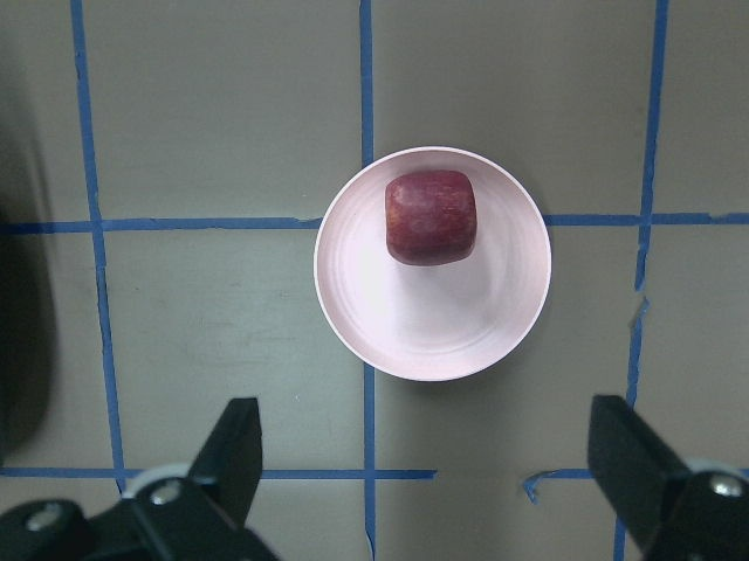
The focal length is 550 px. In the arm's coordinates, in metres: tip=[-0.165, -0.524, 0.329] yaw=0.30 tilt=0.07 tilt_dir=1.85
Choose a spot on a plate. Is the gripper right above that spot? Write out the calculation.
Plate: at (430, 324)
Going straight down, the gripper lands at: (405, 273)
Offset right in the image ≈ 0.021 m
Offset up in the image ≈ -0.046 m
Image right, in the arm's axes = (cos(yaw), sin(yaw)) = (cos(0.30), sin(0.30)) = (0.955, 0.296)
Image up, in the arm's axes = (-sin(yaw), cos(yaw)) = (-0.296, 0.955)
Move = offset right × image right + offset up × image up = 0.021 × (0.955, 0.296) + (-0.046) × (-0.296, 0.955) = (0.034, -0.038) m
Goal = tip + move = (-0.165, -0.524) + (0.034, -0.038) = (-0.131, -0.562) m
Distance to move = √(0.034² + (-0.038)²) = 0.051 m
Lined up (within 0.02 m)? 0.051 ≥ 0.02, so no
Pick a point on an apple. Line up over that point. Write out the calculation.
Apple: at (430, 205)
Going straight down, the gripper lands at: (405, 273)
Offset right in the image ≈ 0.017 m
Offset up in the image ≈ 0.059 m
Image right, in the arm's axes = (cos(yaw), sin(yaw)) = (cos(0.30), sin(0.30)) = (0.955, 0.296)
Image up, in the arm's axes = (-sin(yaw), cos(yaw)) = (-0.296, 0.955)
Move = offset right × image right + offset up × image up = 0.017 × (0.955, 0.296) + 0.059 × (-0.296, 0.955) = (-0.001, 0.061) m
Goal = tip + move = (-0.165, -0.524) + (-0.001, 0.061) = (-0.166, -0.463) m
Distance to move = √((-0.001)² + 0.061²) = 0.061 m
Lined up to begin with (within 0.02 m)? 0.061 ≥ 0.02, so no
